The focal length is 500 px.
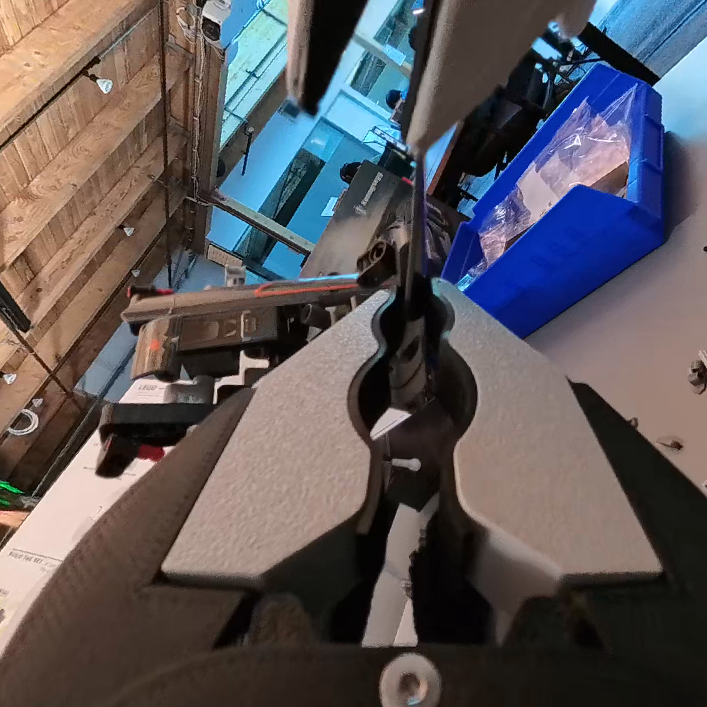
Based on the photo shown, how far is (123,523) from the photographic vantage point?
2.96 inches

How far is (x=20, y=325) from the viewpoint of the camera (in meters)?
4.895

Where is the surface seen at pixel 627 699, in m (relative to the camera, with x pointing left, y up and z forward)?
(-0.027, -0.033, 0.046)

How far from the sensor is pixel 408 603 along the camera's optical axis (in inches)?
20.81

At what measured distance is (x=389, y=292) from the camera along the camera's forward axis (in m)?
0.123

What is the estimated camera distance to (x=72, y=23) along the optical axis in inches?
151.12

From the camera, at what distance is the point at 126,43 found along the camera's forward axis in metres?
4.734

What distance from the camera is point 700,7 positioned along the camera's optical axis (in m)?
2.086

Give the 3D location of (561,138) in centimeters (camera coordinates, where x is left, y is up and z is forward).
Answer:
(-24.2, 24.6, 53.6)

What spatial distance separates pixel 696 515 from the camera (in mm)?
65

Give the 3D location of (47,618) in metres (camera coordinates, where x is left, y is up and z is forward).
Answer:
(0.035, -0.031, 0.065)

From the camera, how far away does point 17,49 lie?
12.004 feet
